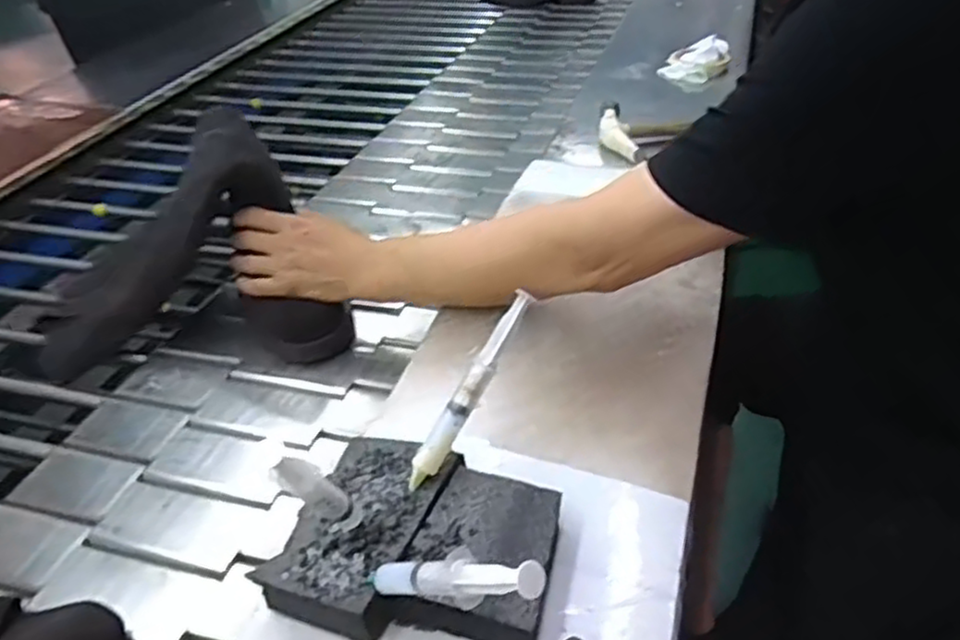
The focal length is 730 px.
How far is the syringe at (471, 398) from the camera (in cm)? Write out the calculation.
Edges: (531, 295), (409, 491)
Actual size ≈ 15.3 cm
Apparent size = √((531 - 409)² + (491 - 295)²) = 231 px
Depth = focal length × actual size / apparent size = 730 × 15.3 / 231 = 48.4 cm
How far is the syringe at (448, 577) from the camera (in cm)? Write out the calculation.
Edges: (377, 568), (541, 595)
Actual size ≈ 8.4 cm
Apparent size = √((541 - 377)² + (595 - 568)²) = 166 px
Depth = focal length × actual size / apparent size = 730 × 8.4 / 166 = 36.9 cm
